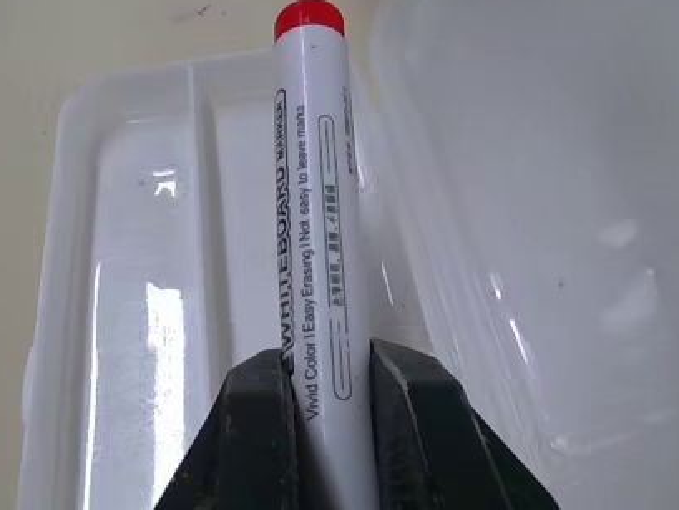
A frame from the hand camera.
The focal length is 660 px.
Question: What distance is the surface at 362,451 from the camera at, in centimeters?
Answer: ~8.1 centimeters

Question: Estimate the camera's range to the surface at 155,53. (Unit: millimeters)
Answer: ~215 millimeters

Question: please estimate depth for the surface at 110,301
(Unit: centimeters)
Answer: ~15.4 centimeters

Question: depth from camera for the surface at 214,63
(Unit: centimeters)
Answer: ~20.4 centimeters

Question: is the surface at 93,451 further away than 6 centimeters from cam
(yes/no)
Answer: yes

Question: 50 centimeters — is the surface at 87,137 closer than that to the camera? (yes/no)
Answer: yes

